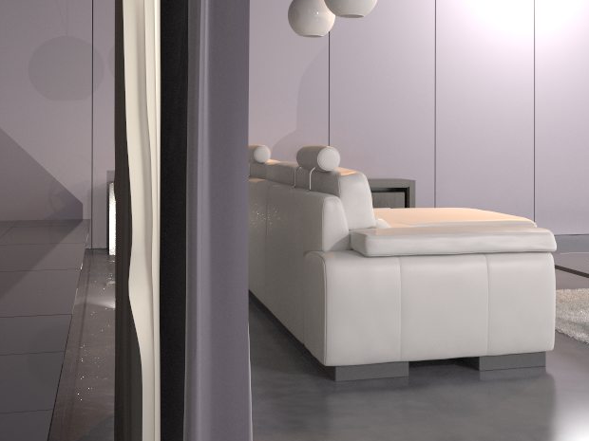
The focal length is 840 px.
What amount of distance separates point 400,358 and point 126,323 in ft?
6.43

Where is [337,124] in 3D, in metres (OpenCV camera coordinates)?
(0.38, -0.84, 7.36)

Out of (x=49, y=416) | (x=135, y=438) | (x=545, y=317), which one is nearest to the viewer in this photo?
(x=135, y=438)

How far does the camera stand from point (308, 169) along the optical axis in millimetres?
3684

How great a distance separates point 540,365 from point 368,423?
0.97m

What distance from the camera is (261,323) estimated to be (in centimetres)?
411

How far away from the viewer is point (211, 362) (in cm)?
144

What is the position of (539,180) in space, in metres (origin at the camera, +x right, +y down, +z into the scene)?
(2.30, -0.37, 7.83)

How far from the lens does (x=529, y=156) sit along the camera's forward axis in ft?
25.6

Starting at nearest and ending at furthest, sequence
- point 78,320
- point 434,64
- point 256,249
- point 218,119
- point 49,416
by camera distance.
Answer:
point 218,119
point 49,416
point 78,320
point 256,249
point 434,64

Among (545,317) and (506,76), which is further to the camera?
(506,76)

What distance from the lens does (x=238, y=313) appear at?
1.44 meters

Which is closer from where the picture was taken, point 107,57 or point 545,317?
point 545,317

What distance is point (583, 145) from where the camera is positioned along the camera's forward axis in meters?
7.90

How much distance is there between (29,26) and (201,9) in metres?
5.85

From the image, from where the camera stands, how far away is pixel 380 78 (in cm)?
740

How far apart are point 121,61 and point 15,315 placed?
3.87 ft

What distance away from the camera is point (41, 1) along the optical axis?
22.1 ft

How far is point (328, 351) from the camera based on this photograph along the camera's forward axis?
3.08 metres

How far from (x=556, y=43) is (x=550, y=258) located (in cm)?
507

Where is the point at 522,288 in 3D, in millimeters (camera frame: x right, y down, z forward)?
(872, 260, 3214)

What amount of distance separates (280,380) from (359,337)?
0.33m
